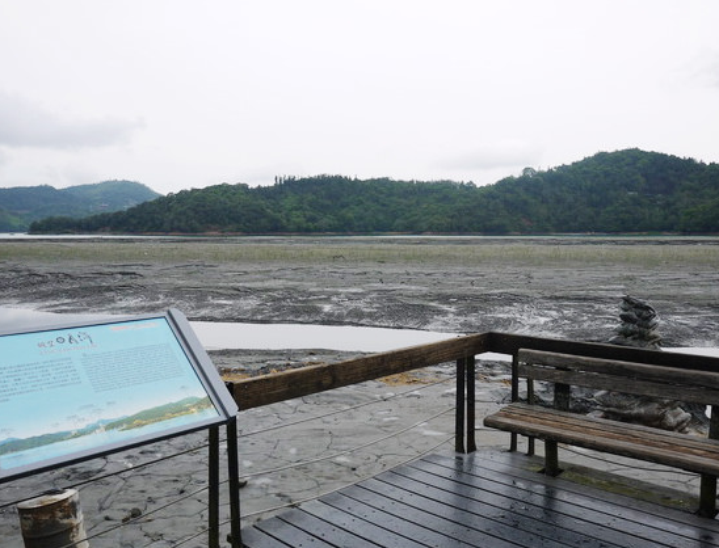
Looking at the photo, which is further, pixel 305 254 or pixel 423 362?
pixel 305 254

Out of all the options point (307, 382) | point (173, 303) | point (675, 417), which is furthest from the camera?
point (173, 303)

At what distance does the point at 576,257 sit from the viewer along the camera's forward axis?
4443 cm

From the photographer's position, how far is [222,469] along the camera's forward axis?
6121 mm

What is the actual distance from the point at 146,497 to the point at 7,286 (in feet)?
83.6

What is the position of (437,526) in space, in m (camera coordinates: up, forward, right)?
(-1.40, 3.46, 0.43)

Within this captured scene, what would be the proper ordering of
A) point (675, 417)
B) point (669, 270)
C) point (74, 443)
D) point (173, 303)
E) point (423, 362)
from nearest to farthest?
point (74, 443) < point (423, 362) < point (675, 417) < point (173, 303) < point (669, 270)

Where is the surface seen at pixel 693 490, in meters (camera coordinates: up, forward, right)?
(-1.87, 5.42, 2.87)

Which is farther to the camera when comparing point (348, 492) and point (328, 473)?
point (328, 473)

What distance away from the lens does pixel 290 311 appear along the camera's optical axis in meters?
19.1

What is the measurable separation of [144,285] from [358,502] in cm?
2470

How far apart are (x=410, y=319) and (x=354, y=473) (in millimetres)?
11569

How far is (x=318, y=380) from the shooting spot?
353 cm

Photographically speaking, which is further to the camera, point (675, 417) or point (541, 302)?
point (541, 302)

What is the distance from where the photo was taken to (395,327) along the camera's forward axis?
16.2m

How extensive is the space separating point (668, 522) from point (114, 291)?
77.3 ft

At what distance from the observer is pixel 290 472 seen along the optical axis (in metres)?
6.01

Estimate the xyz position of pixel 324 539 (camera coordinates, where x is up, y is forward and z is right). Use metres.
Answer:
(-1.40, 3.31, -0.18)

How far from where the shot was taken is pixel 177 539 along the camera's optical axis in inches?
180

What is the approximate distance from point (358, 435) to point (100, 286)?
21.9 m

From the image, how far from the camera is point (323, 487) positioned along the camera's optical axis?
5610 mm

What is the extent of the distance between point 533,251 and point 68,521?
51.7 metres

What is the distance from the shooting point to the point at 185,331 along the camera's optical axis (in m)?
3.10
